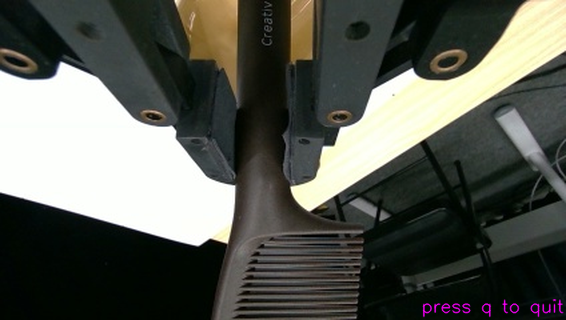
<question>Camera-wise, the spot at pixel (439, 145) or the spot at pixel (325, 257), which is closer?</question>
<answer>the spot at pixel (325, 257)</answer>
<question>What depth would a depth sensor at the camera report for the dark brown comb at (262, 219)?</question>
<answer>around 0.096m</answer>
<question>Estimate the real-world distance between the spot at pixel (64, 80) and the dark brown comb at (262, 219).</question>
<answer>around 0.255m</answer>
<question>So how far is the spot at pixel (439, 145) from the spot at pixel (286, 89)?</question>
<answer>around 1.331m</answer>
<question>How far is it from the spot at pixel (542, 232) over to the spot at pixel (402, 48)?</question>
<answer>around 1.450m</answer>
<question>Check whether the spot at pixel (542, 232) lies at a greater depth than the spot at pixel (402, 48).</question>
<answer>yep</answer>
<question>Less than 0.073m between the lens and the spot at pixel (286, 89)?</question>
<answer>nope</answer>
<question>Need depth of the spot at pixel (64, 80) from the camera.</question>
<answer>around 0.250m</answer>
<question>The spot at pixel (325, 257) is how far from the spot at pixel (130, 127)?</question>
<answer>around 0.264m</answer>
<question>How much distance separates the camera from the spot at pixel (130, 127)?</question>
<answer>around 0.291m</answer>
